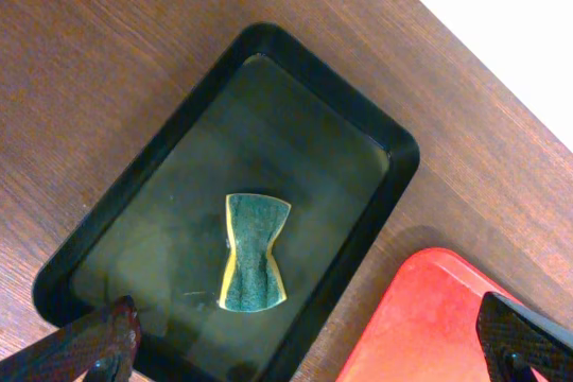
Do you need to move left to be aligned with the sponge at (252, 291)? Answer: yes
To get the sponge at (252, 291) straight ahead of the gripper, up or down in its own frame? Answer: down
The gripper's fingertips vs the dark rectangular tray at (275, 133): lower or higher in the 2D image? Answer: lower
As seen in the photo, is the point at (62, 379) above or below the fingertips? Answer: below
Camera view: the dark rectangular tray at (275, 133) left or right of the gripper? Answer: left
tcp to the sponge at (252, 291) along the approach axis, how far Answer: about 136 millimeters
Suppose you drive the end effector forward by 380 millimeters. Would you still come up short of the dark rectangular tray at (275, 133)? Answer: no
